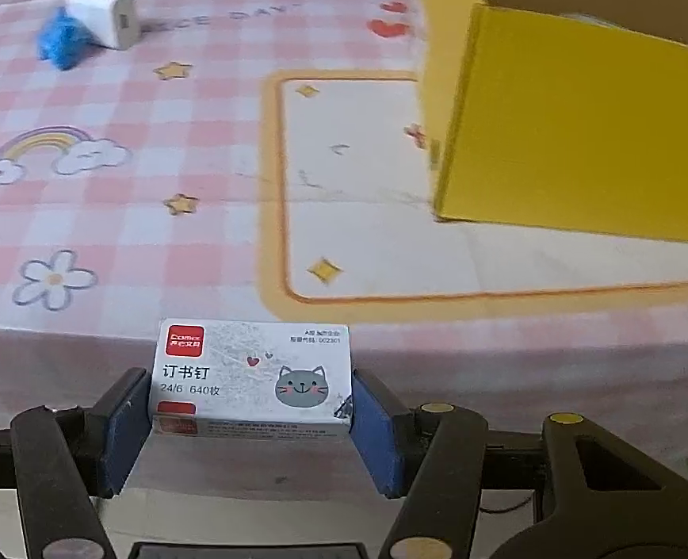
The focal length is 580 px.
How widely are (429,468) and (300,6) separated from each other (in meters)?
0.466

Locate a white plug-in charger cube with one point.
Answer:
(105, 16)

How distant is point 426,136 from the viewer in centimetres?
34.4

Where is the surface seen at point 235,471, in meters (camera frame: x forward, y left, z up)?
(0.291, 0.053, -0.099)

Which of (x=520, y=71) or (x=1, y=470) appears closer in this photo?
(x=1, y=470)

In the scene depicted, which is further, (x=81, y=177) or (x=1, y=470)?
(x=81, y=177)

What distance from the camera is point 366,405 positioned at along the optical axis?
0.125 metres

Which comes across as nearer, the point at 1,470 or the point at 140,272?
the point at 1,470

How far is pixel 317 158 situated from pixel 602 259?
0.167 m

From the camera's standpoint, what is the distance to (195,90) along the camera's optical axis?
1.210 ft

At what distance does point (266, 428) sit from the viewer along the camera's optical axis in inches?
5.30

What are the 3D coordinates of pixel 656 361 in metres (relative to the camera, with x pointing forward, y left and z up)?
(0.271, -0.160, -0.043)

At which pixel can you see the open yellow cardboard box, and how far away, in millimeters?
[624,127], 251 millimeters

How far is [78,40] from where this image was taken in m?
0.377

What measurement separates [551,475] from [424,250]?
215mm

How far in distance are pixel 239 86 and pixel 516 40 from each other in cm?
20.8

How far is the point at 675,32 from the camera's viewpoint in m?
0.410

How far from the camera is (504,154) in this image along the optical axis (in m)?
0.269

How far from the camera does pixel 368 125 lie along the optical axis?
13.93 inches
